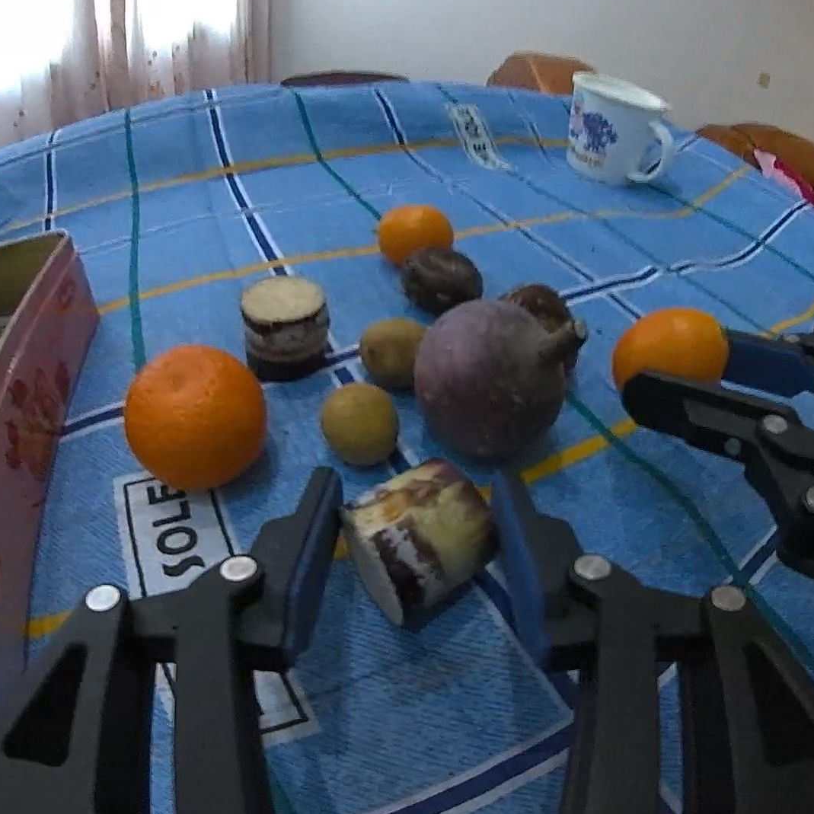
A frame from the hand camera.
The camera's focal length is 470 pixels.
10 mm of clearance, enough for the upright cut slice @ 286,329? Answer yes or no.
No.
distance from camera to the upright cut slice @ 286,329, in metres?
0.162
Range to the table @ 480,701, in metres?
0.094
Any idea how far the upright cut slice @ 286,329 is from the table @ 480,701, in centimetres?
13.4
